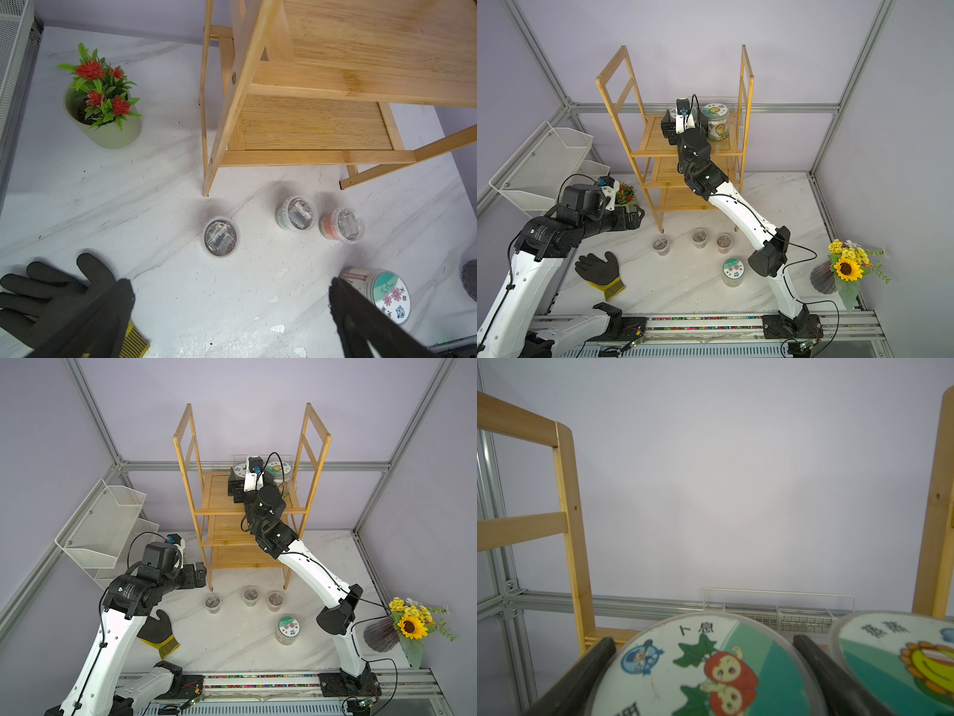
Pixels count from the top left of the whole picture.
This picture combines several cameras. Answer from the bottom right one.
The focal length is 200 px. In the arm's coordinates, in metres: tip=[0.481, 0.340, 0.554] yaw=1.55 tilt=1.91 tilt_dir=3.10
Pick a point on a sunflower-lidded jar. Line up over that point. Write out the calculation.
Sunflower-lidded jar: at (916, 661)
Where the gripper would land: (704, 647)
Error right in the picture ≈ 0.082 m
Error up in the picture ≈ -0.016 m
Picture right, in the arm's axes = (cos(yaw), sin(yaw)) = (cos(1.55), sin(1.55)) = (0.021, 1.000)
Picture up, in the arm's axes = (-sin(yaw), cos(yaw)) = (-1.000, 0.021)
Move = error right × picture right + error up × picture up = 0.082 × (0.021, 1.000) + (-0.016) × (-1.000, 0.021) = (0.018, 0.082) m
Target = tip + move = (0.481, 0.340) + (0.018, 0.082) = (0.499, 0.422) m
Length of the move = √(0.018² + 0.082²) = 0.084 m
Lined up already (within 0.02 m)? 0.084 ≥ 0.02, so no
